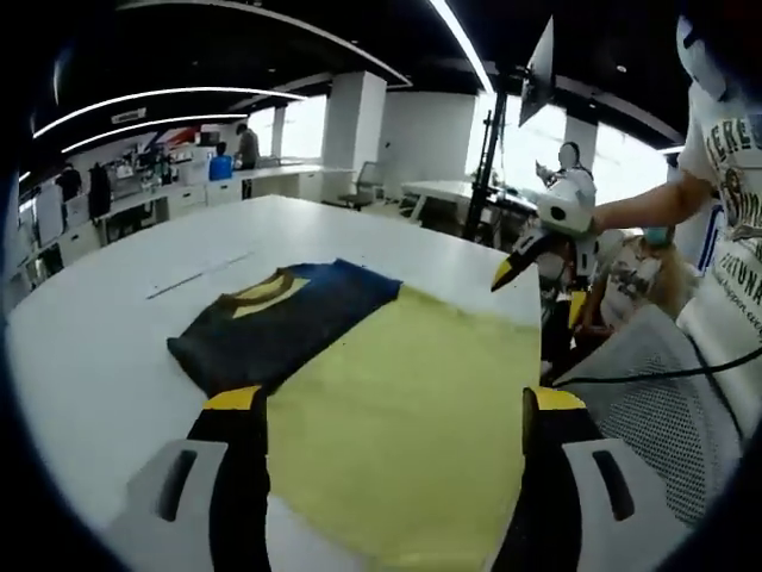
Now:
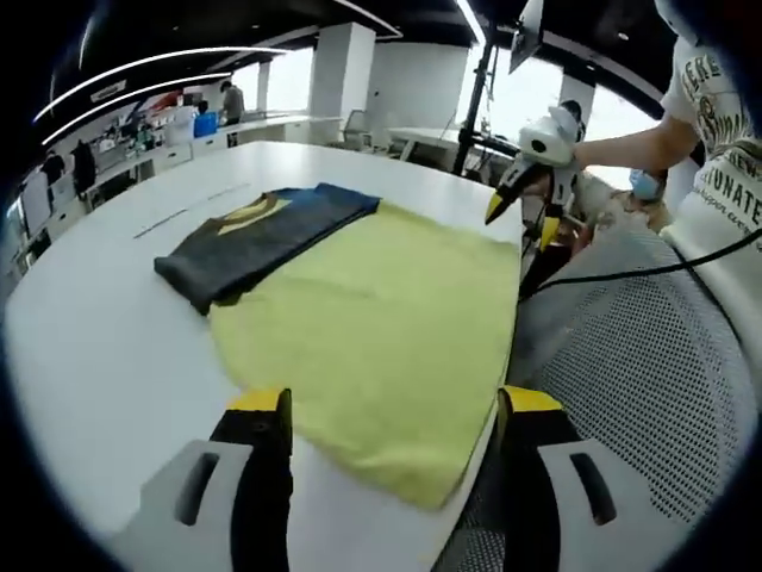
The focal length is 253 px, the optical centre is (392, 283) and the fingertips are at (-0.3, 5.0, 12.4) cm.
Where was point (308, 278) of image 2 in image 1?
[330, 381]
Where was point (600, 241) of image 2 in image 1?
[624, 335]
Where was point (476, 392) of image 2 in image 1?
[496, 499]
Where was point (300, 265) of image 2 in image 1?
[321, 364]
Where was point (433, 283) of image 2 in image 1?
[457, 385]
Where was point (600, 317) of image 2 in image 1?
[618, 423]
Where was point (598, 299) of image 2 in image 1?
[618, 404]
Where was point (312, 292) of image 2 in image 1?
[336, 400]
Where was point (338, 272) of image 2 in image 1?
[361, 373]
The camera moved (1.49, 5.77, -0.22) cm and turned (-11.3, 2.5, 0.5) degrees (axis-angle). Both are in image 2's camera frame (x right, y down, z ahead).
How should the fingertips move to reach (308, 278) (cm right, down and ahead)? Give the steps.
In image 1: (330, 381)
Lens distortion: too large to triangulate
Estimated depth ≈ 24.8 cm
Right of the camera ≈ -8.5 cm
Down from the camera ≈ -0.6 cm
From the fingertips = (right, down, depth) - fingertips = (-8.5, -0.6, 24.8) - (-0.3, 5.0, 12.4) = (-8.2, -5.6, 12.4) cm
Between the fingers? no
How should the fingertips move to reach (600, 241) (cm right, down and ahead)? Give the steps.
In image 1: (624, 335)
Lens distortion: too large to triangulate
Estimated depth ≈ 19.7 cm
Right of the camera ≈ 22.0 cm
Down from the camera ≈ -4.5 cm
From the fingertips = (right, down, depth) - fingertips = (22.0, -4.5, 19.7) - (-0.3, 5.0, 12.4) = (22.3, -9.5, 7.3) cm
Between the fingers? no
